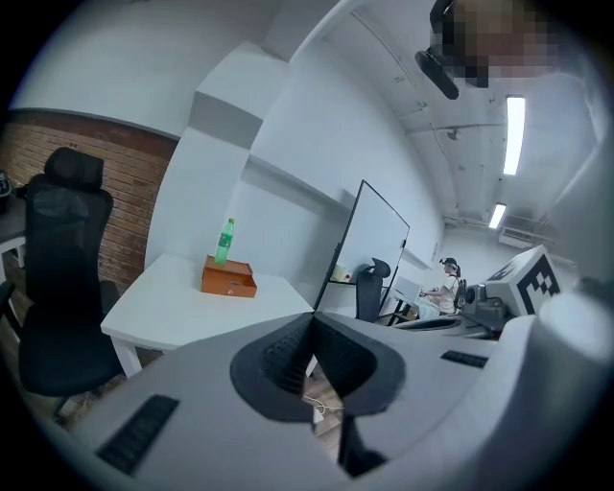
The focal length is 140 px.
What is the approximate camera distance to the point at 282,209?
3.679 feet

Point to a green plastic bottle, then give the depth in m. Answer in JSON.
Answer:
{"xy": [224, 240], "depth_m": 0.656}

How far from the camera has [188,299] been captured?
415 millimetres

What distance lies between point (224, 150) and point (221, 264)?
2.105 feet

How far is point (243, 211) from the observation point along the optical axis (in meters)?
0.98

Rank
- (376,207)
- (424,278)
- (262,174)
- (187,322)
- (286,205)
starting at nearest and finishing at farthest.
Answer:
(187,322)
(262,174)
(286,205)
(376,207)
(424,278)

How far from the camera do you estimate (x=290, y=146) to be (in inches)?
34.76

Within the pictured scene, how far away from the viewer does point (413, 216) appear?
6.775 ft

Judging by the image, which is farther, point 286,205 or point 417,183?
point 417,183

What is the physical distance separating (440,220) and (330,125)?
4.13 metres

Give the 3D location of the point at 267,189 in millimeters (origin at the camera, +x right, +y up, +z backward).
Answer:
(-309, 403, -1026)

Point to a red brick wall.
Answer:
(126,191)

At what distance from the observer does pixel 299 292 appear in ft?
4.56

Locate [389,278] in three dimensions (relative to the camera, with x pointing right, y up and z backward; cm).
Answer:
(105.9, -46.4, -170.7)

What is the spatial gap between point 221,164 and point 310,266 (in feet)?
3.59

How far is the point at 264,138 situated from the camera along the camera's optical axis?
0.79m

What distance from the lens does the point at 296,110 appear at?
83.6 centimetres

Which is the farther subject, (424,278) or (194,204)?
(424,278)

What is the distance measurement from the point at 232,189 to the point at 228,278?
1.640ft
